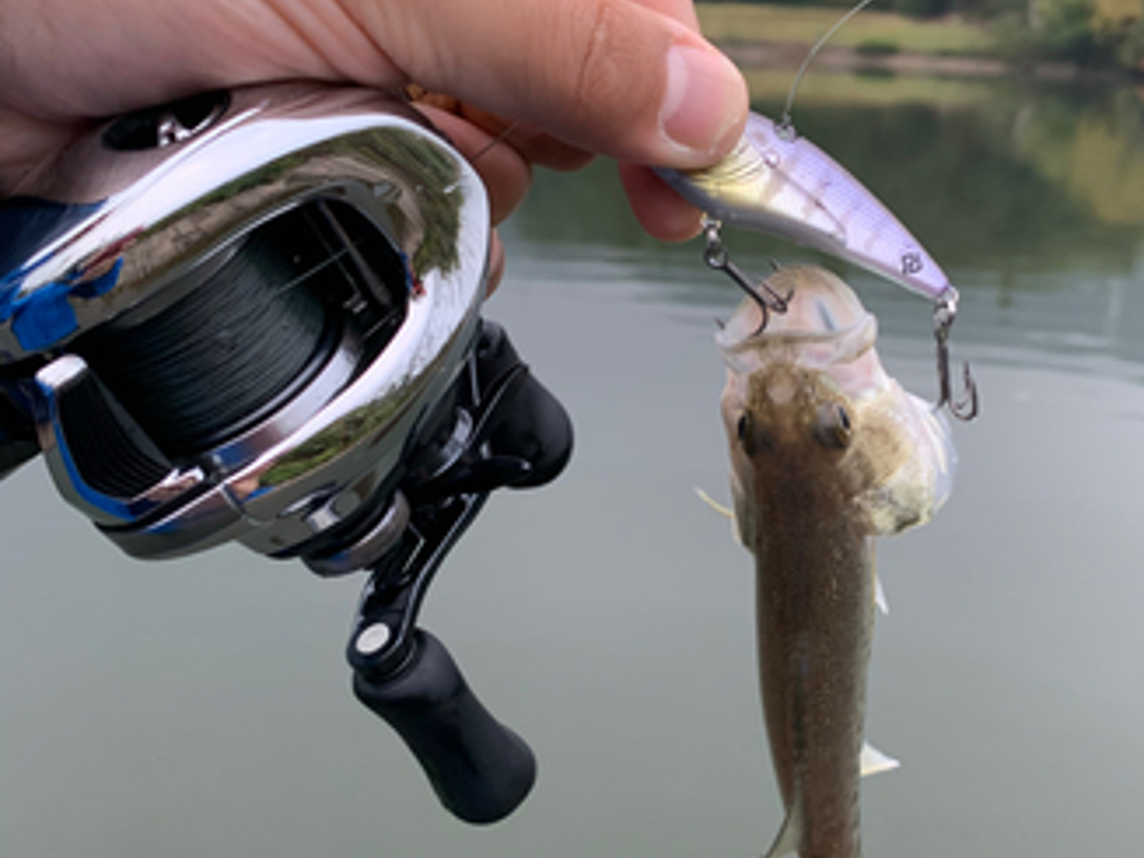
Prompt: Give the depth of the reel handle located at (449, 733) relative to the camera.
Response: ~0.299 metres

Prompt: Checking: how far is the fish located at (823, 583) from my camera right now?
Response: ~0.299 metres

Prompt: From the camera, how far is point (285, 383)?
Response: ~0.251 metres

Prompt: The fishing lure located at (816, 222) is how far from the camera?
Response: ~0.251 metres

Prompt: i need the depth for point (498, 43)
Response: ~0.249 metres

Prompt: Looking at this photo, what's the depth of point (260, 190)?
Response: ~0.227 metres

